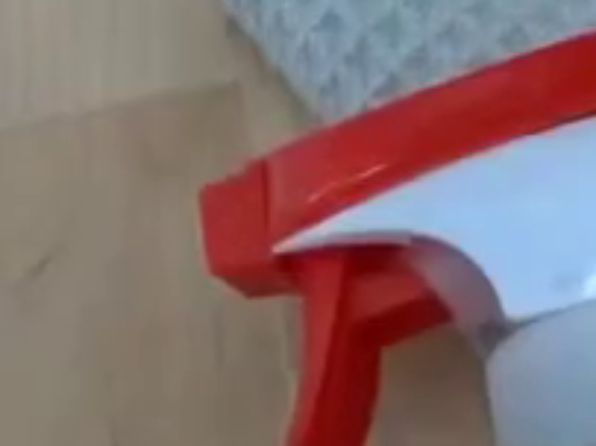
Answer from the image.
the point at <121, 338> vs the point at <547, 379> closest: the point at <547, 379>
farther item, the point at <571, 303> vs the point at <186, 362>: the point at <186, 362>
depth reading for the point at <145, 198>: 6.7 in
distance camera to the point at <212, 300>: 6.3 in
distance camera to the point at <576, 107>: 4.2 in
